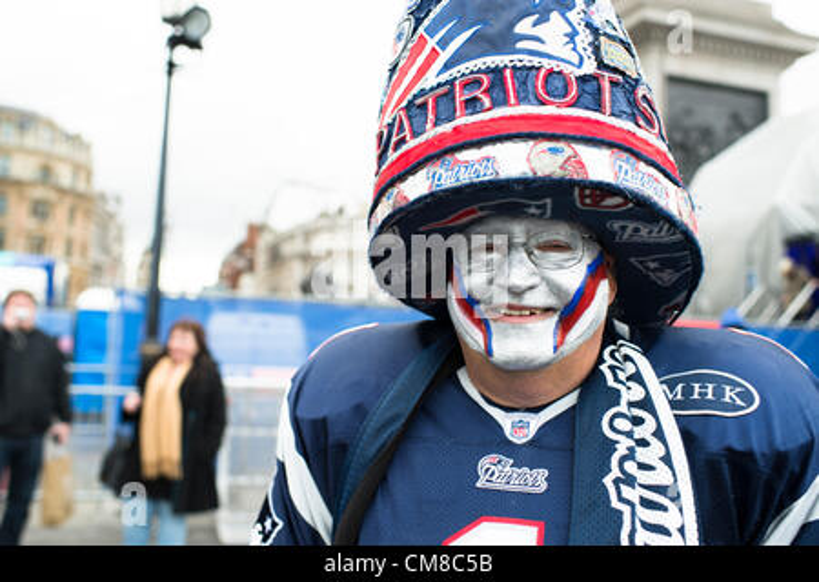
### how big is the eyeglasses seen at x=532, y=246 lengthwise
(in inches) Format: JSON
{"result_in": 5.5}

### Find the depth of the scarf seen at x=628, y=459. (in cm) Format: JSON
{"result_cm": 122.8}

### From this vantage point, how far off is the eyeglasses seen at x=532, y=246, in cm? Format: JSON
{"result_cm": 131.6}

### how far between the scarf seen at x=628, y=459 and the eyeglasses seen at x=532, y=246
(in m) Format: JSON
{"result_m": 0.261}

